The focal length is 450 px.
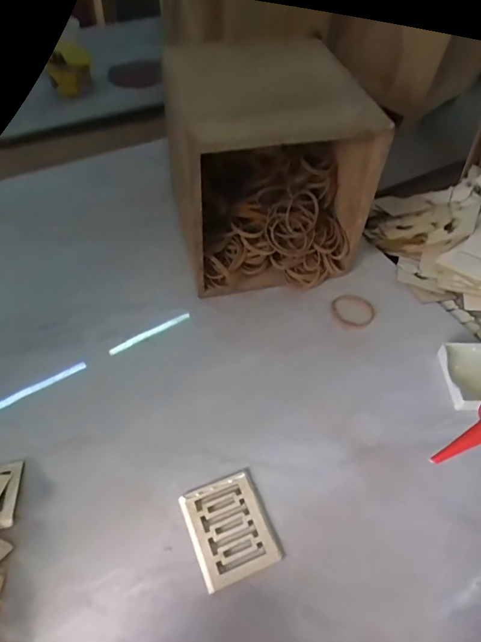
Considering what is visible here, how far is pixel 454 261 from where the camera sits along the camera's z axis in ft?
1.91

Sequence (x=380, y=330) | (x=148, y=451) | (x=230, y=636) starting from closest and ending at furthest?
1. (x=230, y=636)
2. (x=148, y=451)
3. (x=380, y=330)

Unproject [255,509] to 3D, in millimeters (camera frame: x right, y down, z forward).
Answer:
(14, 167, 400)

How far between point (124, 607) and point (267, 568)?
11.6cm

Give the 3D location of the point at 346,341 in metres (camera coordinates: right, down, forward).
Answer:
(0.124, 0.024, 0.529)

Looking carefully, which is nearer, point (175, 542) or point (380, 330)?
point (175, 542)

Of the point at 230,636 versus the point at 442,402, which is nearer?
the point at 230,636

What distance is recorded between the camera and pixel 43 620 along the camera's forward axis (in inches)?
13.65

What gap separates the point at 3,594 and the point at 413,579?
0.33 m

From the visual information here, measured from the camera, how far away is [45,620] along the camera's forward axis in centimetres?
34.7

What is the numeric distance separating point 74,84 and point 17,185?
0.25 m

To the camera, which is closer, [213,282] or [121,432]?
[121,432]

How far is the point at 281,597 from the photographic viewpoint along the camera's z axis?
14.24 inches

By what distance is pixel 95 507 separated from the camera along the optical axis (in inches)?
15.82

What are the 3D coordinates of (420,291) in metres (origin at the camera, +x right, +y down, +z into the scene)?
(0.232, -0.037, 0.579)

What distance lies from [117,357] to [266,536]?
0.24m

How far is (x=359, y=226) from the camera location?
0.55m

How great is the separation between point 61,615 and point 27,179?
2.220 ft

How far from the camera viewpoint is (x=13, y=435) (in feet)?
1.44

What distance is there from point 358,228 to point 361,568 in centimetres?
36.7

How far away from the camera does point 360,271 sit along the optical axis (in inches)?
24.34

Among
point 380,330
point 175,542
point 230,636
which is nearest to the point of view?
point 230,636

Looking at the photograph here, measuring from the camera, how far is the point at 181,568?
371mm
